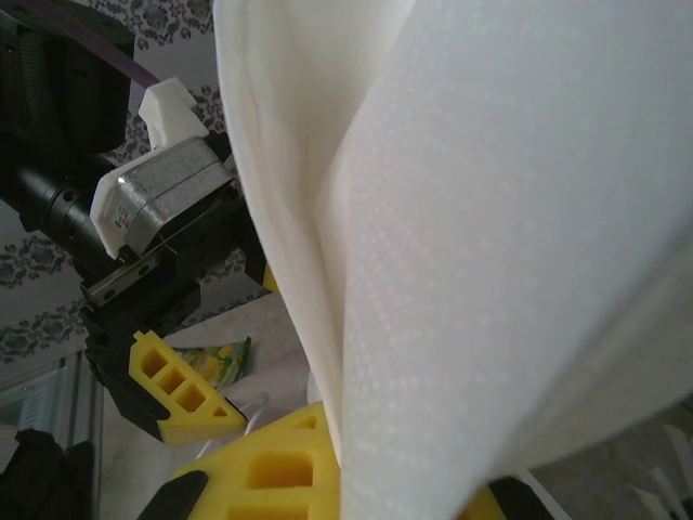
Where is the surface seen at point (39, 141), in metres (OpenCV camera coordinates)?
(-0.156, -0.063, 0.214)

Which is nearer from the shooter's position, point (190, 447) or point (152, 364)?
point (152, 364)

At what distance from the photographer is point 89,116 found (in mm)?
214

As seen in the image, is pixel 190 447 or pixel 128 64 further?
pixel 190 447

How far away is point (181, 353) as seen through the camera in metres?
0.70

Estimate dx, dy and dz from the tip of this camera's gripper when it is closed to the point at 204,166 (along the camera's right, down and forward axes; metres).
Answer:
(-0.060, -0.076, 0.085)

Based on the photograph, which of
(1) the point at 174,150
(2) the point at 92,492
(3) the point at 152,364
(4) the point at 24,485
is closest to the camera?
(1) the point at 174,150

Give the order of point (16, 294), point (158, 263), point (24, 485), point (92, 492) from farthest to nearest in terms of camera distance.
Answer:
point (16, 294) → point (92, 492) → point (24, 485) → point (158, 263)

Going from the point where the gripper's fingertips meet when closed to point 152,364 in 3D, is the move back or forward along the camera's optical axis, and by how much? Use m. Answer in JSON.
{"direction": "forward", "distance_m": 0.102}

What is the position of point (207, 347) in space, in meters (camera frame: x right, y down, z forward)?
(-0.233, 0.138, 0.710)

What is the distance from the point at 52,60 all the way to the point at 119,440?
22.92 inches

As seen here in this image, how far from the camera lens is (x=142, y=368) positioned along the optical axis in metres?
0.19

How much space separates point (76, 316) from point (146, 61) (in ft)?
1.49

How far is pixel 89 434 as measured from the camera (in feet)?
2.07

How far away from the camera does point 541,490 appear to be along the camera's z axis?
470 millimetres

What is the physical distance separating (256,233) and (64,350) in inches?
27.55

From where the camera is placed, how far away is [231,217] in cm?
23.4

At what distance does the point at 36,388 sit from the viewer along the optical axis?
720 millimetres

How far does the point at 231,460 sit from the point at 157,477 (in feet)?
1.97

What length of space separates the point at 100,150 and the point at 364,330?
0.23 meters

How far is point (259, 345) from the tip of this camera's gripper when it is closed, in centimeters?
64.6

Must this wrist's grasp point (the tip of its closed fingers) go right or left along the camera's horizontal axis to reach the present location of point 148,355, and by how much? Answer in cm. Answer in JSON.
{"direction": "left", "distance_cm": 9.1}

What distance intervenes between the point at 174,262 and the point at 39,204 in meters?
0.09

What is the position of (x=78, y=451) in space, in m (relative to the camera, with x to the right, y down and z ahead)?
(-0.386, 0.268, 0.605)

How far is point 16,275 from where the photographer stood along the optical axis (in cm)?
66.0

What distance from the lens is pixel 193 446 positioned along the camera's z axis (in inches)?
23.06

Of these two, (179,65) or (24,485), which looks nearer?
(24,485)
